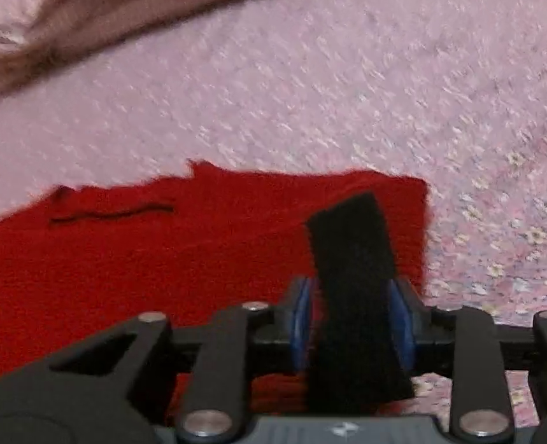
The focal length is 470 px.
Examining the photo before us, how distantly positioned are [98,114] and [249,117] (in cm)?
20.8

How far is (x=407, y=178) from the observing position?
249 mm

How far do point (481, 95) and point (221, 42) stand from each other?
0.332 meters

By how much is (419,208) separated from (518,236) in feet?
0.189

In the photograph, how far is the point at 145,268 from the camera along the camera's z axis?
0.270 meters

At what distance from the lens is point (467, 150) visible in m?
0.292

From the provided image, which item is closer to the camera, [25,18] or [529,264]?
[529,264]

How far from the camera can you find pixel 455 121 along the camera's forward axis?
1.036 feet

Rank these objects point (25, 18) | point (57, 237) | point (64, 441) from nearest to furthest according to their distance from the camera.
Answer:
point (64, 441) → point (57, 237) → point (25, 18)

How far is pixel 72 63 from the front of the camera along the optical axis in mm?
662

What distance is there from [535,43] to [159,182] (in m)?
0.352

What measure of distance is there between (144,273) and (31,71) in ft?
1.952

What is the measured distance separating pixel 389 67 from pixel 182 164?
0.201 metres

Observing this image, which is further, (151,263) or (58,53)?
(58,53)

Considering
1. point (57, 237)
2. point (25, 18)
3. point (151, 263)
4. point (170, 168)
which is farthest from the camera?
point (25, 18)

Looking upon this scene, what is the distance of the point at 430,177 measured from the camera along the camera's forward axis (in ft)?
0.939

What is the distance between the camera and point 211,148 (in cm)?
38.7

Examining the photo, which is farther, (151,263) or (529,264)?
(151,263)

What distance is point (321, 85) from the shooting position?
1.341 ft

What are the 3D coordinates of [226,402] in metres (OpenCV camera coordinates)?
(-0.008, 0.027, 0.066)

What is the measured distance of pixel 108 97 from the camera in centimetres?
52.8

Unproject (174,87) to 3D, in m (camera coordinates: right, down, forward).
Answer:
(-0.110, -0.142, 0.491)

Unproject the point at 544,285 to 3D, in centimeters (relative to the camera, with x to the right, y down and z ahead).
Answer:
(13.4, 3.5, 20.9)
